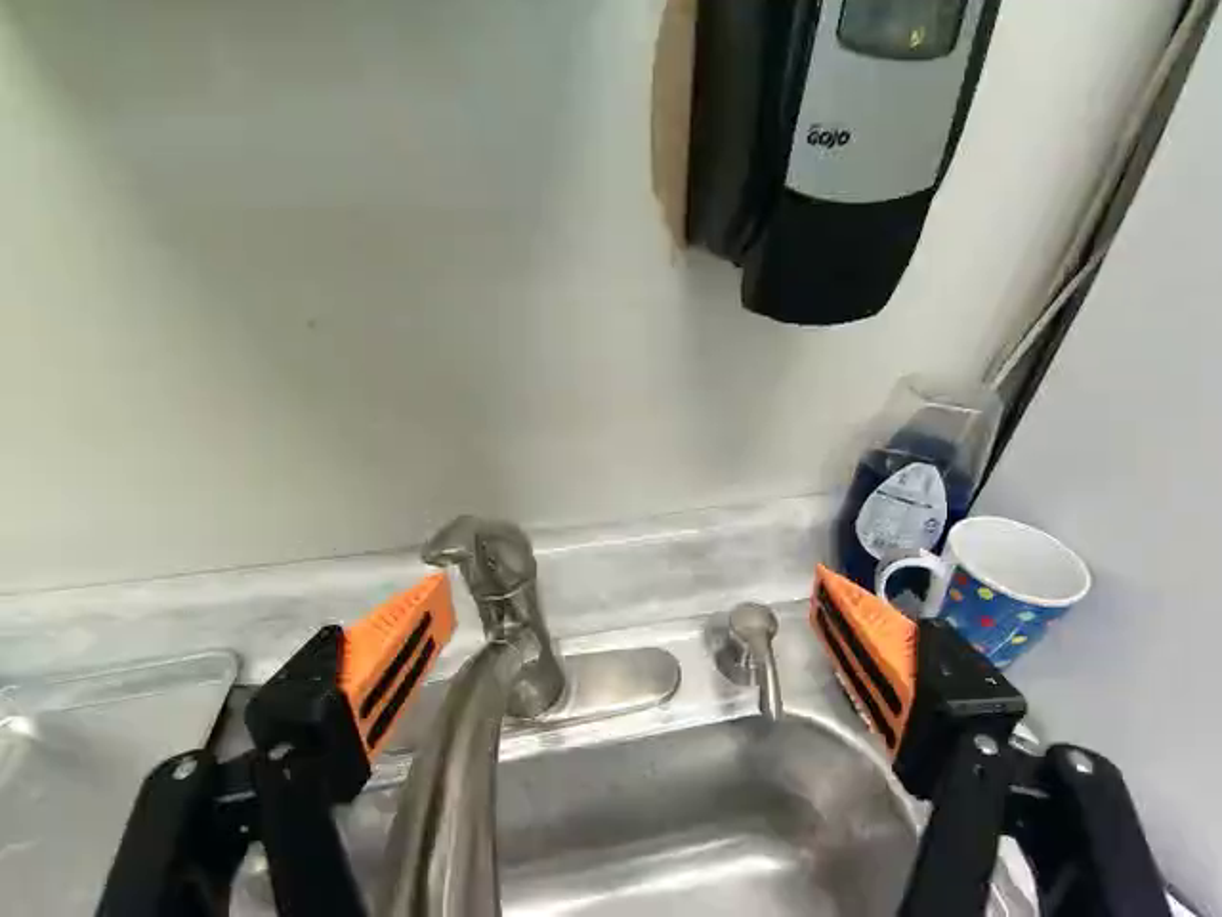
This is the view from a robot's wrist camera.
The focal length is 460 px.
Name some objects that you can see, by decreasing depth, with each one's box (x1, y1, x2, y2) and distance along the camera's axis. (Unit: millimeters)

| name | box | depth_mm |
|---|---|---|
| stainless steel sink | [338, 606, 922, 917] | 434 |
| metal faucet | [714, 604, 783, 722] | 407 |
| blue dish soap bottle | [834, 376, 1002, 608] | 359 |
| polka dot mug | [876, 516, 1092, 669] | 319 |
| black soap dispenser | [687, 0, 1001, 325] | 198 |
| metal faucet | [376, 516, 565, 917] | 153 |

